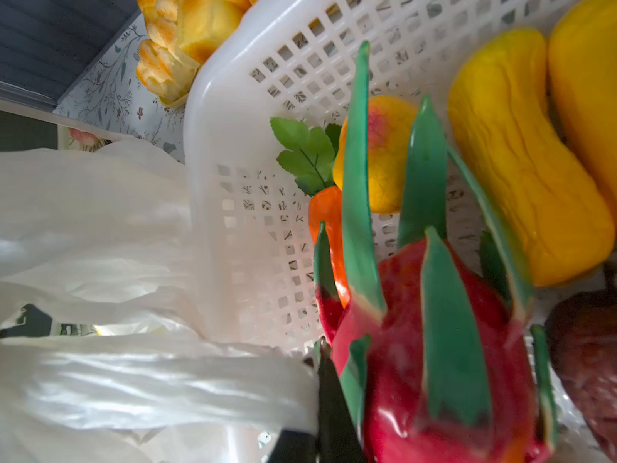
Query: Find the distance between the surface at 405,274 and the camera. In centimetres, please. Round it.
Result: ~11cm
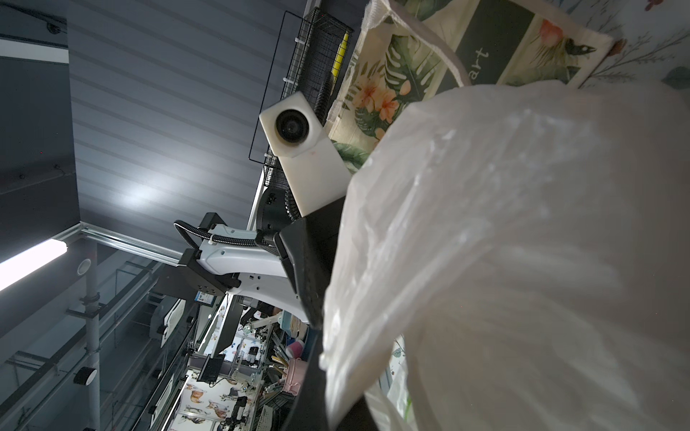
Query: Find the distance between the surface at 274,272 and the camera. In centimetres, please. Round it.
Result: ~35cm
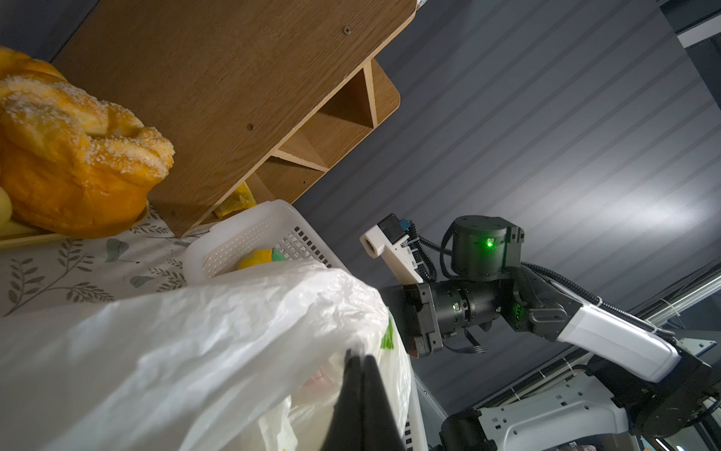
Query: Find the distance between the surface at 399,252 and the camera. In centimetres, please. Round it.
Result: ~30cm
